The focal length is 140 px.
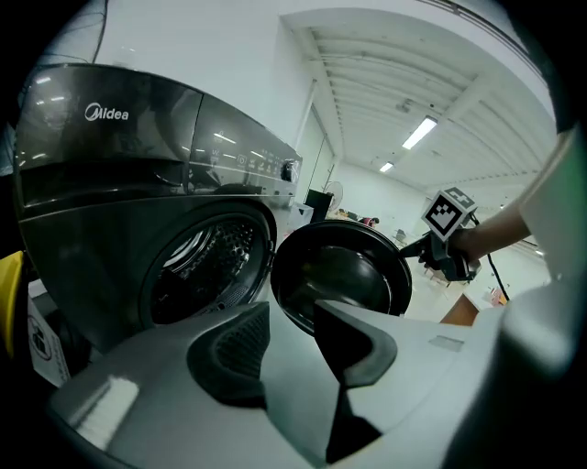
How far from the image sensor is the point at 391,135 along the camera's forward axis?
223.8cm

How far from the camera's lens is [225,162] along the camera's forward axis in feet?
0.581

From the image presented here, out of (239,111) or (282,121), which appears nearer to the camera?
(239,111)

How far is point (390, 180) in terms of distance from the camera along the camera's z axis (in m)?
4.358

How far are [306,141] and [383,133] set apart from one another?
1.823 metres

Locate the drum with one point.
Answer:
(197,266)

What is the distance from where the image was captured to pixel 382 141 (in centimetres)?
265.5

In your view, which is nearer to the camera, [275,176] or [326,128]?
[275,176]

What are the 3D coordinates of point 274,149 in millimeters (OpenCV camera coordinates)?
(-38, -179, 268)

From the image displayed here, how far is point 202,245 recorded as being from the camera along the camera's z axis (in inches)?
15.78

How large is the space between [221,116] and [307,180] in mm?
3193

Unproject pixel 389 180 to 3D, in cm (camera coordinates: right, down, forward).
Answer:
(361.5, -197.2, 437.1)

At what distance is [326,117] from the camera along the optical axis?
2.358 m

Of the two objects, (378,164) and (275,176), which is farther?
(378,164)

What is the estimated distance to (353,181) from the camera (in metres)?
4.911

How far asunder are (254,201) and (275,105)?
1.428 meters

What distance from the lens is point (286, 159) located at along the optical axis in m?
0.329

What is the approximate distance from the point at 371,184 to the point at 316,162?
2817 mm
